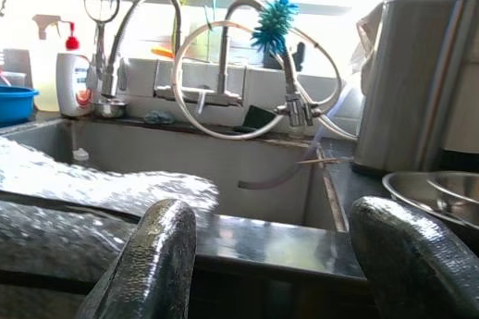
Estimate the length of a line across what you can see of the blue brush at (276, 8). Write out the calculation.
Physical span ≈ 4.8 cm
Edge pixels: (266, 5), (295, 15)
Span in pixels = √((295 − 266)² + (15 − 5)²) = 31 px
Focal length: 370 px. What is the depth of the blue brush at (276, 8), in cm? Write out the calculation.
Depth = focal length × physical span ÷ span in pixels = 370 × 4.8 ÷ 31 = 57.3 cm
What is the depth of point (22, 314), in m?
0.29
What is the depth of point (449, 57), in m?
0.46
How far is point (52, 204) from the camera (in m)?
0.30
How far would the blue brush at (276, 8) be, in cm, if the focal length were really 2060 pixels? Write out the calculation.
Depth = focal length × physical span ÷ span in pixels = 2060 × 4.8 ÷ 31 = 319.0 cm
